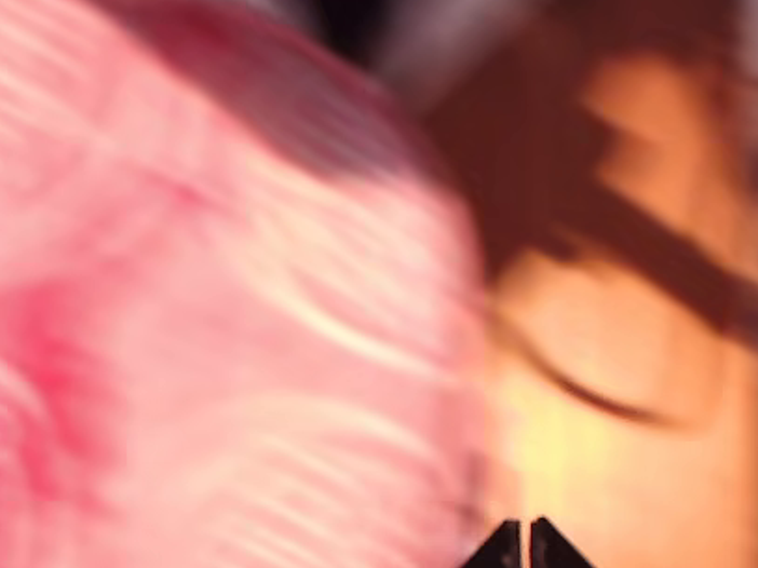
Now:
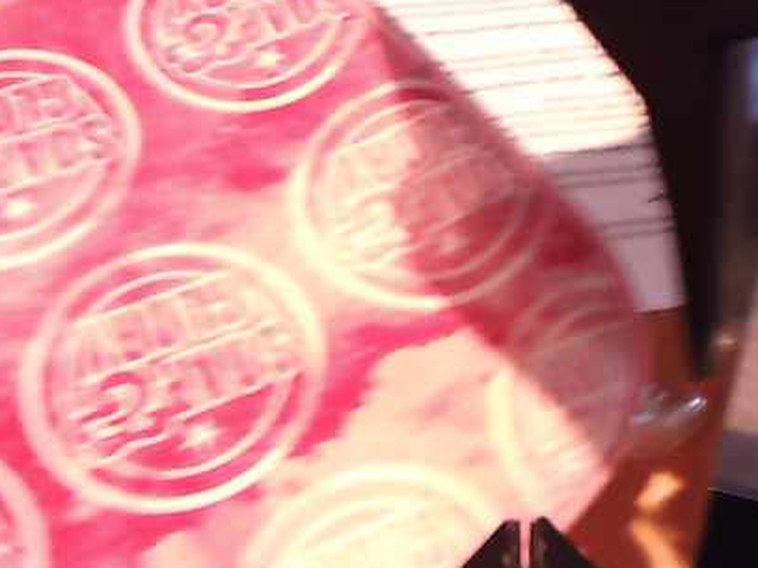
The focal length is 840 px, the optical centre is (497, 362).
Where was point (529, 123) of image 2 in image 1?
out of view
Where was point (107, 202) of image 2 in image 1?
out of view
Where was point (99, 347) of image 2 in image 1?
out of view
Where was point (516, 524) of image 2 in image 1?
on the gripper
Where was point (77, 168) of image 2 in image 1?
out of view
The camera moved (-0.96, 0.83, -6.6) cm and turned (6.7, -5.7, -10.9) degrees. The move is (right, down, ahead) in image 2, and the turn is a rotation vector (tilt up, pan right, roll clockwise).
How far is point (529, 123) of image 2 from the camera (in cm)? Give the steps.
Same point in image 1: out of view, so can't triangulate
Depth by eye ≈ 30.7 cm
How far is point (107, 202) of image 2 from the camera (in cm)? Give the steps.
Same point in image 1: out of view, so can't triangulate
Depth by eye ≈ 18.6 cm
